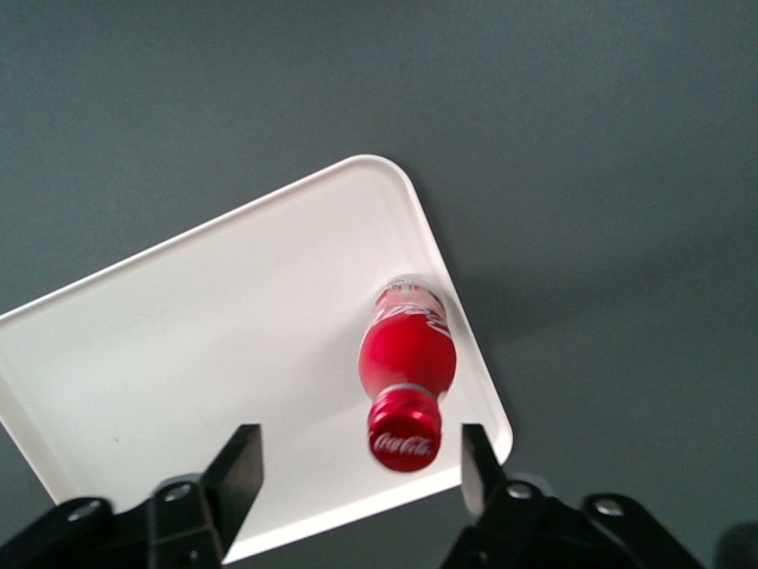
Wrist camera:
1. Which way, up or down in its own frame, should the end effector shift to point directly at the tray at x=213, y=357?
down
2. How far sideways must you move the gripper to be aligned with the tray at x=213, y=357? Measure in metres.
left 0.122 metres
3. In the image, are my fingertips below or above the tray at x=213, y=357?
below
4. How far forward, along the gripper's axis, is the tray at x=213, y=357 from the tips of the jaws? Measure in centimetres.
19.2 centimetres
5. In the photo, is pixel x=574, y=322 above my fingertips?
yes
